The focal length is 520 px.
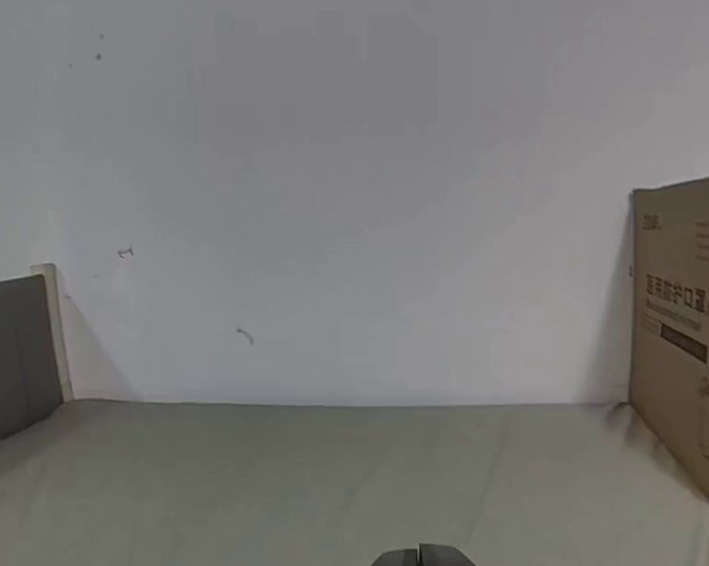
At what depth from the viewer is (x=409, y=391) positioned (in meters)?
1.194

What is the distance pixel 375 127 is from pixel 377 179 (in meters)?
0.119

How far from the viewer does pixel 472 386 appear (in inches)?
45.81

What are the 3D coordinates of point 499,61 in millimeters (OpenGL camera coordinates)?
(309, 502, -1068)

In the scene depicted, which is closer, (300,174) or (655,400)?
(655,400)

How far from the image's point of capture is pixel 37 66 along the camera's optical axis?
1.317 m

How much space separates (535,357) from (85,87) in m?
1.388

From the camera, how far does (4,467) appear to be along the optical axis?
34.38 inches

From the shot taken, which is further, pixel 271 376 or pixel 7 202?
pixel 7 202

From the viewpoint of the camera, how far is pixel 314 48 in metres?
1.149

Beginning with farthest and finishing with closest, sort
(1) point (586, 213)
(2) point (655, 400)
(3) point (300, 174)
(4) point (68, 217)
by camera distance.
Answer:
(4) point (68, 217) → (3) point (300, 174) → (1) point (586, 213) → (2) point (655, 400)

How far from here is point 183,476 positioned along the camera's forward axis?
0.850m

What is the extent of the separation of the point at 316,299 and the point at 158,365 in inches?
19.09

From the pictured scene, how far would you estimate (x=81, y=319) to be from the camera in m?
1.363

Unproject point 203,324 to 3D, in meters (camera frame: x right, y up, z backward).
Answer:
(-0.384, -0.100, -1.285)

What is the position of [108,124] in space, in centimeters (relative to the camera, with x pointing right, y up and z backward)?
(-67.0, 43.1, -128.2)

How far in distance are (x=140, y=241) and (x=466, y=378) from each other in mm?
894

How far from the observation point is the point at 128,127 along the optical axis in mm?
1270

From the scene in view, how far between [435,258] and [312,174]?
34.2cm

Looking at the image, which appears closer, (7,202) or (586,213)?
(586,213)

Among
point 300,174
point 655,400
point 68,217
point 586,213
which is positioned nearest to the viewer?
point 655,400

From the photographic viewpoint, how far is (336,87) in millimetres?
1150

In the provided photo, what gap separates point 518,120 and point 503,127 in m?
0.036
